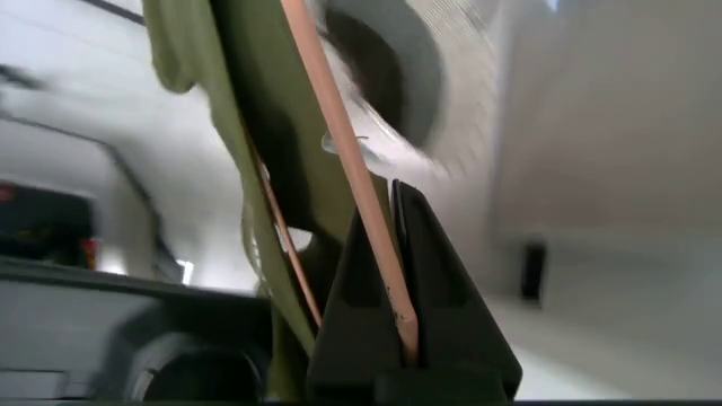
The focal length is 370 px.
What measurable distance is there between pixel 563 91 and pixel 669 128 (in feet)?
1.090

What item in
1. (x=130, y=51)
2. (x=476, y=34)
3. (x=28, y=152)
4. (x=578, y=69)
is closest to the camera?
(x=28, y=152)

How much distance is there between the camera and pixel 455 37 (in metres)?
0.781

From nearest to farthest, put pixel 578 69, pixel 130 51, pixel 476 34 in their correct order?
1. pixel 476 34
2. pixel 130 51
3. pixel 578 69

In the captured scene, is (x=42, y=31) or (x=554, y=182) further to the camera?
(x=554, y=182)

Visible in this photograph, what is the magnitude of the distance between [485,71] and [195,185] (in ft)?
2.418

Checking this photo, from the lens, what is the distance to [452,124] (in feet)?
2.608

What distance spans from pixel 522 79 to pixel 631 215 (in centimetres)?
60.7

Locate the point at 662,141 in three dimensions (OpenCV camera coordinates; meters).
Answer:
(0.746, -0.150, 0.886)

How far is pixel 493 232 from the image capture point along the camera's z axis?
1304 millimetres

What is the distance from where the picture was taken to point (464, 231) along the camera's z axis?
4.268 ft

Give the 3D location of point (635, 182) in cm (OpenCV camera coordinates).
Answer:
(70.7, -5.2, 92.2)

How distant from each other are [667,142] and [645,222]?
201 millimetres

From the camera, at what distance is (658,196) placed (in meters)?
0.872

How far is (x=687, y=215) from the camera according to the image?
813 millimetres

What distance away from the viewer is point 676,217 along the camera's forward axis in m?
0.832

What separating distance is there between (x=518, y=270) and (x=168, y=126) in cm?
111.8

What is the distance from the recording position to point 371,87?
103.2 centimetres

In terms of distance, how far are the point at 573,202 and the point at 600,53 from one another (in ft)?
1.462

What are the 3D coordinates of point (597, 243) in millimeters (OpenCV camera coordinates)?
(646, 110, 982)

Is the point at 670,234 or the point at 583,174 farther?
the point at 583,174

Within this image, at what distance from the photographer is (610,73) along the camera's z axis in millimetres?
1024
